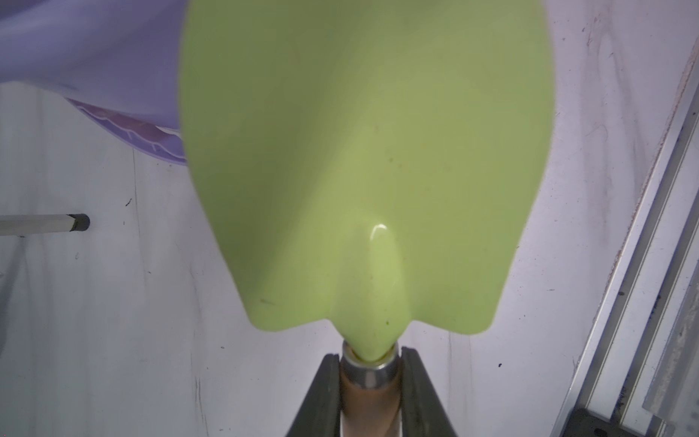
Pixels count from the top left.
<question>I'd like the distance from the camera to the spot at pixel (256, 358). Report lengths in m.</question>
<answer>0.235</answer>
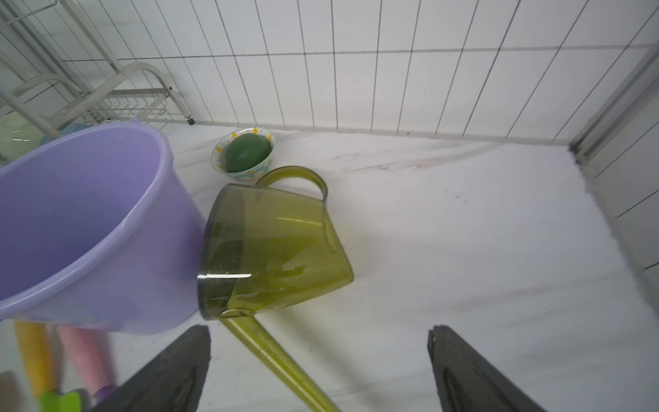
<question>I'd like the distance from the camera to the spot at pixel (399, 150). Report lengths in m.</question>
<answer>0.454</answer>
